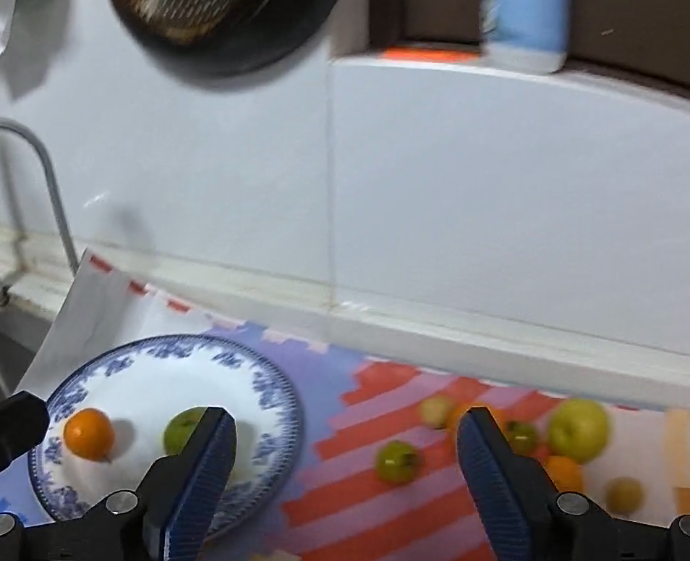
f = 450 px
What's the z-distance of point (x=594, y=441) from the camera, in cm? about 25.4 cm
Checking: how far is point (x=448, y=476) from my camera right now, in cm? about 27.7 cm
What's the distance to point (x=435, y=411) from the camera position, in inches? about 12.2 in
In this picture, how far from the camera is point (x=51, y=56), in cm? about 36.4 cm
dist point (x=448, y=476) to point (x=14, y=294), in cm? about 58.5 cm
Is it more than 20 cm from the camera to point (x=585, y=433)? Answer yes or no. yes
